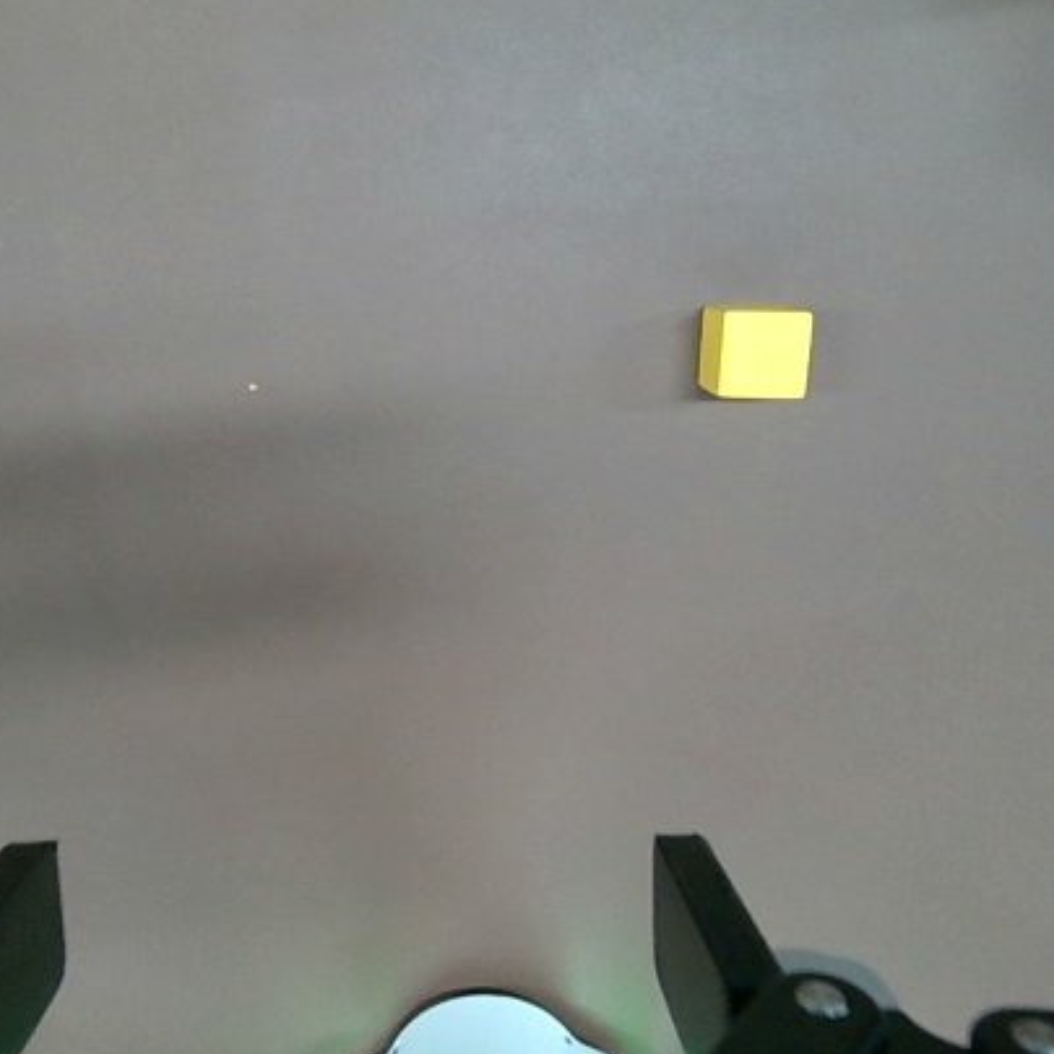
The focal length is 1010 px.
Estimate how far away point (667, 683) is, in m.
0.66
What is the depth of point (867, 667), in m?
0.65
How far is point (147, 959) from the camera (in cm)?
71.7
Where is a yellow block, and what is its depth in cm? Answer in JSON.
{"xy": [756, 352], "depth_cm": 56.0}
